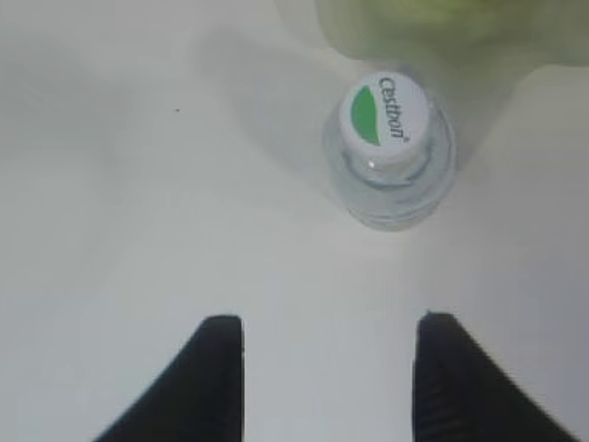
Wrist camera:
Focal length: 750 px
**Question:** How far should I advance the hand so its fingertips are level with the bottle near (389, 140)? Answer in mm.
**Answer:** approx. 147 mm

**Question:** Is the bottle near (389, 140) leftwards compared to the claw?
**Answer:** no

